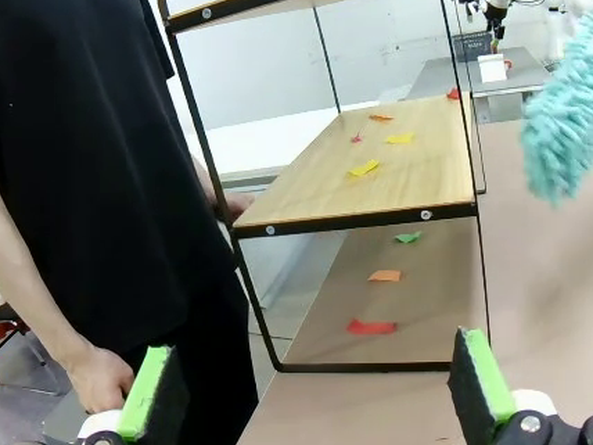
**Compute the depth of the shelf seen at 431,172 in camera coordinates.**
0.417 meters

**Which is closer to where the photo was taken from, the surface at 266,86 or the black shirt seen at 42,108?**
The black shirt seen at 42,108

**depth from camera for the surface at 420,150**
0.481 meters

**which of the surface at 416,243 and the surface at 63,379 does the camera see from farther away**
The surface at 63,379

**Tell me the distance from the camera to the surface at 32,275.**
0.507 meters

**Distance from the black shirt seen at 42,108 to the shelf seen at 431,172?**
0.414 meters

